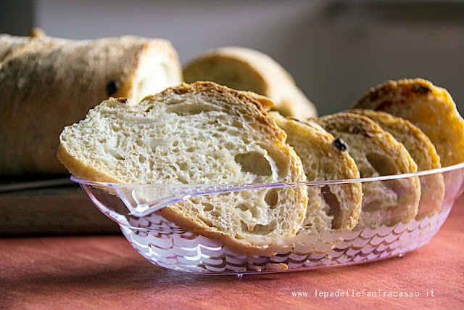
- Identify whichever of the spot at pixel (83, 173) and the spot at pixel (48, 108) lies farther from the camera. Tell me briefly.
- Looks like the spot at pixel (48, 108).
- Can you tell how far the bread slice near (195, 156) is from the camera in centimeters? Tell me briefly.
- Close to 40.0 cm.
- distance the bread slice near (195, 156) and the spot at pixel (153, 140)
Give it in centimeters. Tell me briefly.
- ~2.0 cm
- How far from the camera would you say the spot at pixel (153, 140) is in centimeters? Tell me briefly.
- Roughly 40.1 cm from the viewpoint.
